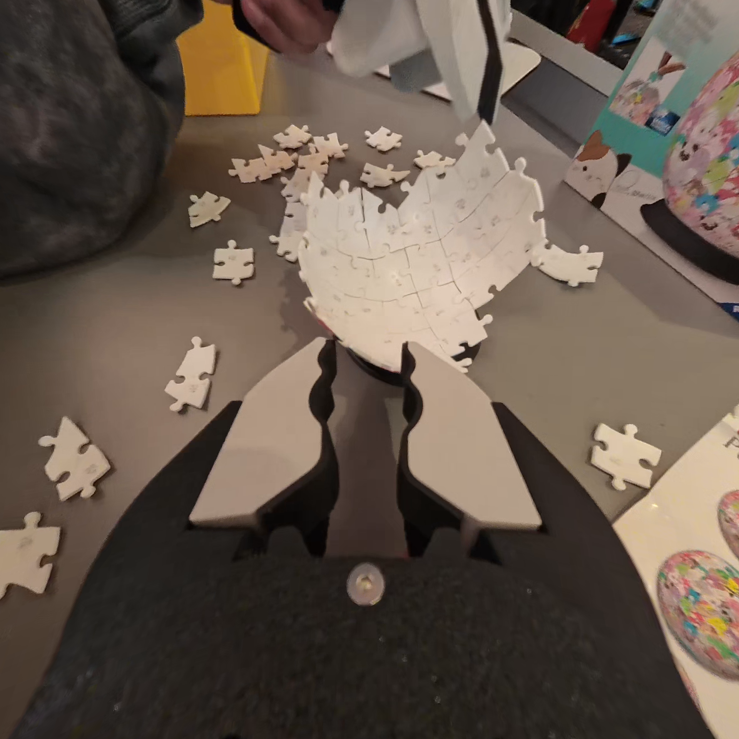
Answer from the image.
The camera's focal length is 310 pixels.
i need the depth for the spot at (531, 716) 38 mm
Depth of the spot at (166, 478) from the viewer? 69 mm
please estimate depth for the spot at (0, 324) 196 mm
